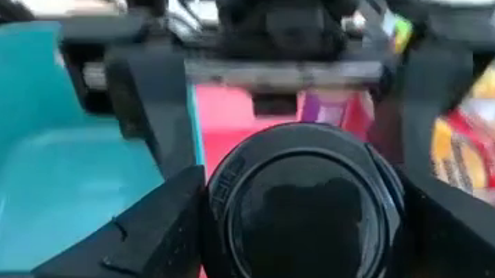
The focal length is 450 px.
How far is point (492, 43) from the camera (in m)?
0.184
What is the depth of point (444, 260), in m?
0.079
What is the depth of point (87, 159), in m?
0.446
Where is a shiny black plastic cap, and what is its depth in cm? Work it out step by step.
Pixel: (300, 217)
Edge pixels: (202, 233), (408, 233)
Span in pixels = 408 - 202 = 206 px
Actual span ≈ 4.1 cm
Distance = focal length · actual span / span in pixels = 450 · 4.1 / 206 = 9.0 cm
